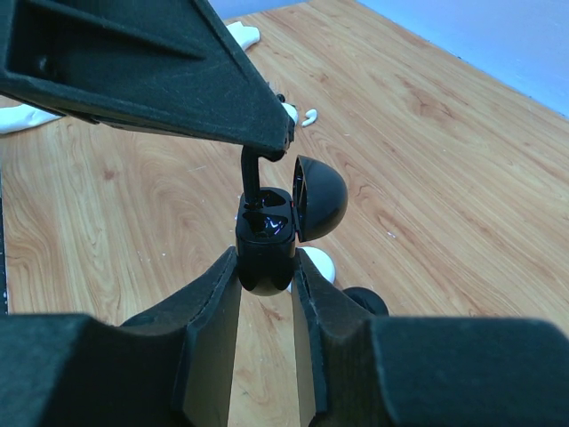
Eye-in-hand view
Need depth of the spot at x=72, y=276 from the camera. Answer in millimetres. Return JSON.
Answer: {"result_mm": 325}
Need depth of the spot at x=172, y=264 from the camera. Answer in millimetres. Return JSON.
Answer: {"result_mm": 334}
Need depth of the spot at x=42, y=186 from the camera. Answer in millimetres. Return JSON.
Answer: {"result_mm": 400}
Need depth of the spot at x=51, y=335 from the camera. Answer in millimetres. Return JSON.
Answer: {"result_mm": 33}
Need depth of the spot at x=201, y=402 from the camera. Answer in millimetres. Return JSON.
Answer: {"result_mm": 73}
Need depth of the spot at x=90, y=284 from the camera. Answer in millimetres. Return JSON.
Answer: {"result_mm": 320}
Work out how far the spot at x=89, y=84 is from the camera's viewpoint. Answer in millimetres. Return JSON.
Answer: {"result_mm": 101}
